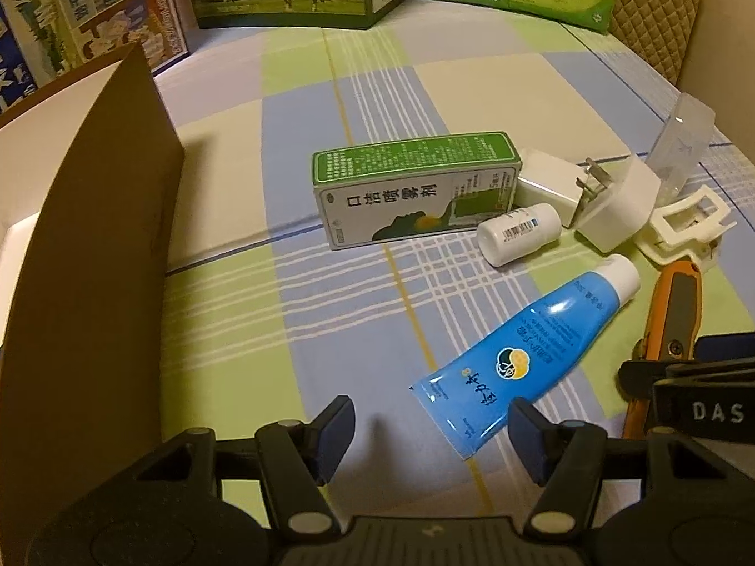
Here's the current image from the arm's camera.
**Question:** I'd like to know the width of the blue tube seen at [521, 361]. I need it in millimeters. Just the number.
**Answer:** 41

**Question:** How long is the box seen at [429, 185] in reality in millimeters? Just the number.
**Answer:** 113

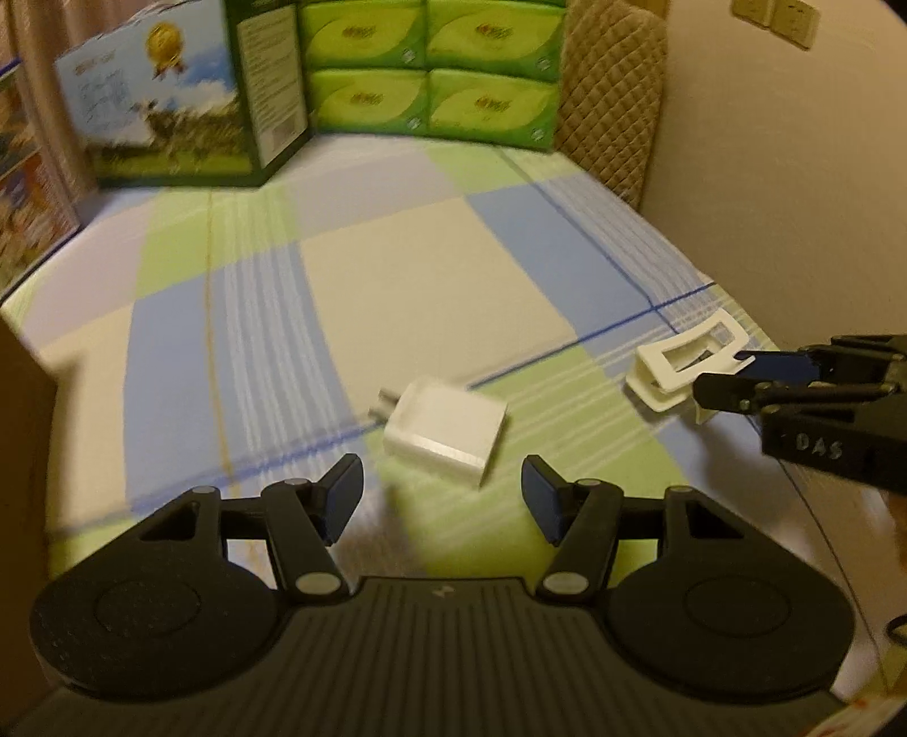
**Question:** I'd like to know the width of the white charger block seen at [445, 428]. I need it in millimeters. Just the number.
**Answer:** 50

